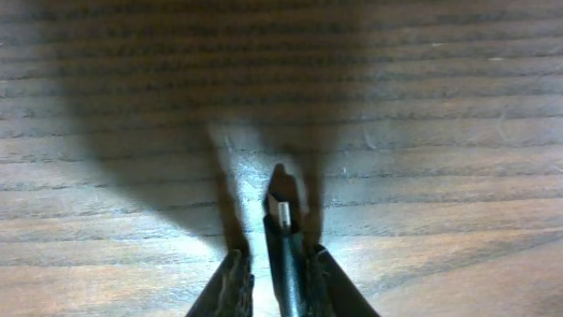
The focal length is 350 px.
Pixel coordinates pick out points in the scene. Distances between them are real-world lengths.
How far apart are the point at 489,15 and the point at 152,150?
0.070 m

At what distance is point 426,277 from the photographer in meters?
0.113

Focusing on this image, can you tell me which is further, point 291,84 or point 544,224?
point 544,224

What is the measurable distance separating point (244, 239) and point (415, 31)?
2.48 inches

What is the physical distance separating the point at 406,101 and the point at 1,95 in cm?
7.8

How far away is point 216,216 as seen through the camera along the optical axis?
0.283 feet

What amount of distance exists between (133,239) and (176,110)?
40 mm

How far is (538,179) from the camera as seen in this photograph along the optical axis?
92 mm

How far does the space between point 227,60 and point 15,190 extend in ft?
0.185

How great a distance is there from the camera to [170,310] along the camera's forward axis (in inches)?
4.29

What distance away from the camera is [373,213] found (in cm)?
9.2

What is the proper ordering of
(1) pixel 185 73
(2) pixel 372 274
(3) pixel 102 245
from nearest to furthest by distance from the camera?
(1) pixel 185 73 → (3) pixel 102 245 → (2) pixel 372 274

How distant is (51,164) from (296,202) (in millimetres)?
55

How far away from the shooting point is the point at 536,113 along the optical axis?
0.078m

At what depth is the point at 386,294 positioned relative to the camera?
4.62 inches

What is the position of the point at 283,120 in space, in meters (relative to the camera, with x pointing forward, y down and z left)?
(0.072, -0.008, 0.000)

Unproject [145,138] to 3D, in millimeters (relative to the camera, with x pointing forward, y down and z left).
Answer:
(71, -4, 28)

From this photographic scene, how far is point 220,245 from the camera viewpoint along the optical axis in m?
0.093

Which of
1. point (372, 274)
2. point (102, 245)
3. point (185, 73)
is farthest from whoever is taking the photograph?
point (372, 274)

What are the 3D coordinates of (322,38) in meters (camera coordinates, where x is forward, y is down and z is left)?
(0.063, -0.022, -0.007)

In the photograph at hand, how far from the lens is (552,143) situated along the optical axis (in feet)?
0.277

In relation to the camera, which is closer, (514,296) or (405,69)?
(405,69)
